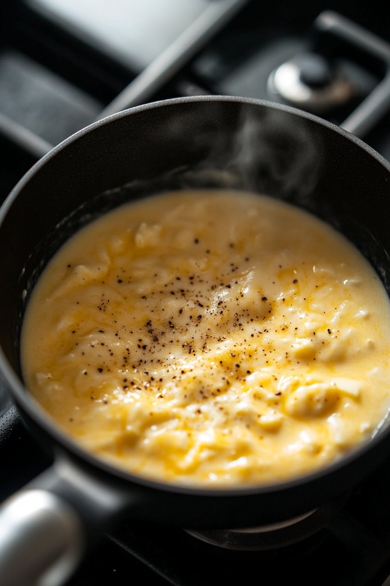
The estimate for the length of the burner cap located at (x=309, y=84) is 2.2 inches.
The burner cap located at (x=309, y=84) is at a depth of 23.2 inches.
From where the picture was taken, the gas burner located at (x=272, y=530) is about 17.6 inches away.
The straight-line distance between the burner cap located at (x=309, y=84) and the gas burner located at (x=272, y=530) is 11.2 inches.
